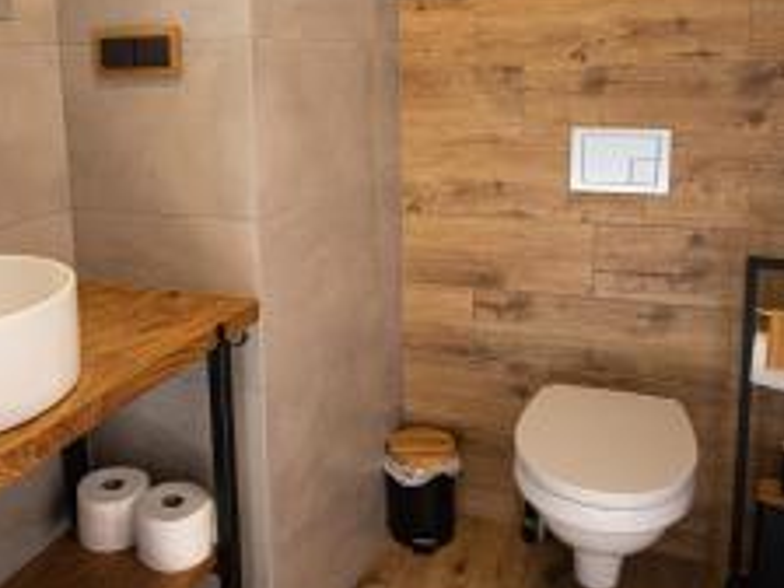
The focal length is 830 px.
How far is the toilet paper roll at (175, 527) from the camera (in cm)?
149.9
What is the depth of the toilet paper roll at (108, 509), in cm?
158.0
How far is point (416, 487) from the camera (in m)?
2.186
